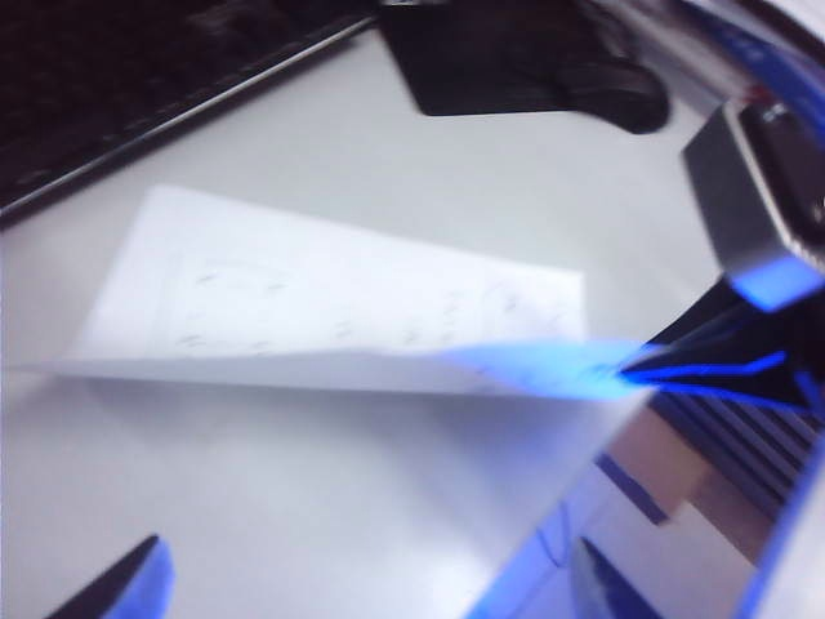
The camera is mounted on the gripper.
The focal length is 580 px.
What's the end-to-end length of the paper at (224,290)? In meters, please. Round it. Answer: 0.30 m.
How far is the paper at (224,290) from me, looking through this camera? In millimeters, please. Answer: It's roughly 347 mm from the lens.
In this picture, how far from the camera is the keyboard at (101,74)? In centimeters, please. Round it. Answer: Around 36 cm.
